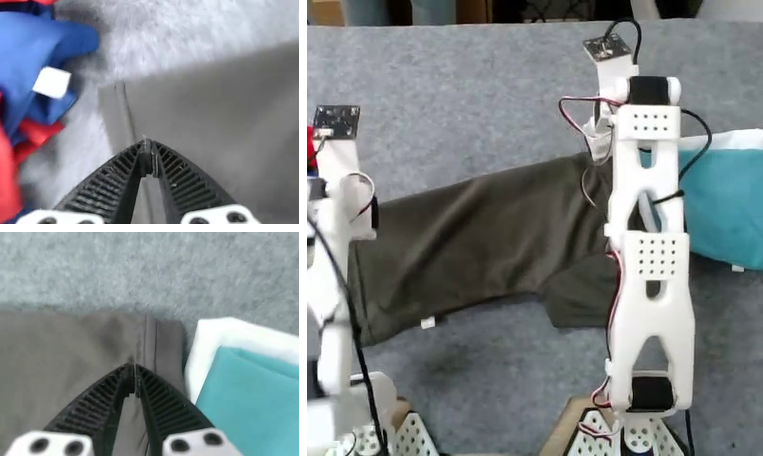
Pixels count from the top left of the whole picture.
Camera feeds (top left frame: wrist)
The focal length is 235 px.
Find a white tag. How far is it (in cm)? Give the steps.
Pixel: (51, 81)
Edge pixels: (47, 96), (56, 68)
Apparent size = √((56 - 47)² + (96 - 68)²) = 29 px
Actual size ≈ 1.6 cm
Depth = focal length × actual size / apparent size = 235 × 1.6 / 29 = 13.0 cm
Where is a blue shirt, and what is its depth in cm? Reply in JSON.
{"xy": [36, 45], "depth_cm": 12.6}
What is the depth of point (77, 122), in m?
0.17
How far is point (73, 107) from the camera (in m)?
0.17
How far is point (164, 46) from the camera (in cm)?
16.4
